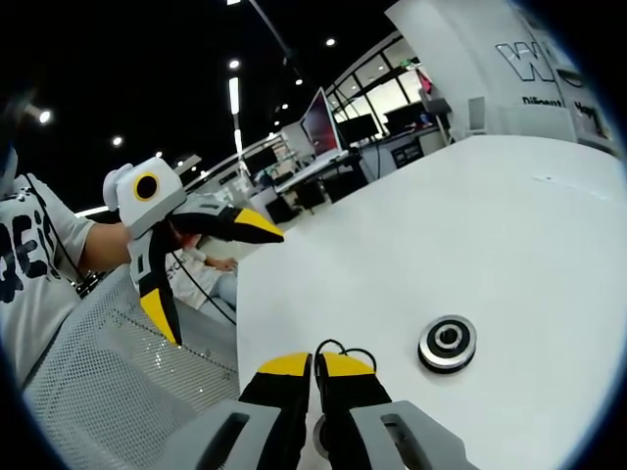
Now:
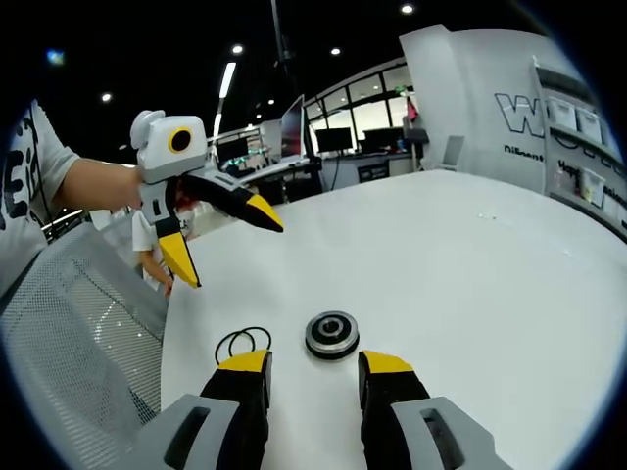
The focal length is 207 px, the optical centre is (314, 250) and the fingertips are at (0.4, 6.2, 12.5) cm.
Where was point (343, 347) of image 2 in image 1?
[462, 361]
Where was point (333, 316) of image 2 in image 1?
[450, 322]
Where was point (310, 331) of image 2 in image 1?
[425, 342]
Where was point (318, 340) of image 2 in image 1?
[435, 353]
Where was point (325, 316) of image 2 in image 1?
[441, 323]
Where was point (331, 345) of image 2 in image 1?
[450, 358]
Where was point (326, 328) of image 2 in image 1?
[443, 338]
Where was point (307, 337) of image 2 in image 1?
[422, 350]
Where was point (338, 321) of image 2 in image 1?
[456, 328]
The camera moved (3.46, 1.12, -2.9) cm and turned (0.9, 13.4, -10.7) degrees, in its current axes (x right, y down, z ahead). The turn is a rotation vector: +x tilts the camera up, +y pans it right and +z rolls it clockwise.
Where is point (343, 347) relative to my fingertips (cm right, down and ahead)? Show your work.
Match in image 1: (462, 361)
Lens distortion: too large to triangulate
Depth ≈ 13.6 cm
Right of the camera ≈ 2.0 cm
Down from the camera ≈ 7.0 cm
From the fingertips = (right, down, depth) - fingertips = (2.0, 7.0, 13.6) - (0.4, 6.2, 12.5) = (1.6, 0.8, 1.1) cm
Between the fingers? maybe
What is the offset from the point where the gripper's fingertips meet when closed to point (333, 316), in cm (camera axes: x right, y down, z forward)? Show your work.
Match in image 1: (450, 322)
Lens distortion: too large to triangulate
Depth ≈ 16.2 cm
Right of the camera ≈ 1.5 cm
Down from the camera ≈ 5.4 cm
From the fingertips = (right, down, depth) - fingertips = (1.5, 5.4, 16.2) - (0.4, 6.2, 12.5) = (1.1, -0.8, 3.7) cm
Between the fingers? no
